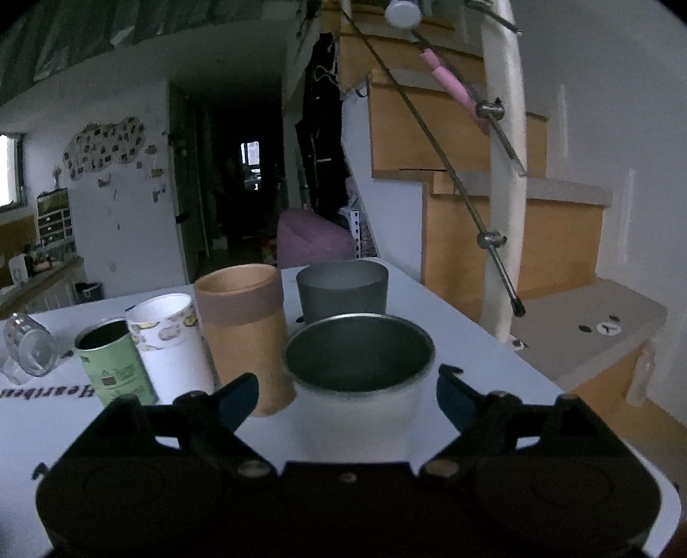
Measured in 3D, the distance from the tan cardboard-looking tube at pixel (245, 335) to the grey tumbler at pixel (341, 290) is 79 mm.
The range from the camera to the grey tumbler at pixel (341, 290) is 231 mm.
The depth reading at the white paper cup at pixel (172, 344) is 225 mm.
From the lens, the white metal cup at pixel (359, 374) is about 215 mm away.
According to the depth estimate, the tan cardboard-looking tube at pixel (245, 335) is 228 mm from the camera.
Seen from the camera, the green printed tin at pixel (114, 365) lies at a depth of 224 mm.
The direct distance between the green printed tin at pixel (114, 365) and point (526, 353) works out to 485 mm.
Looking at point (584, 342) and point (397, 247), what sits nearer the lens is point (584, 342).
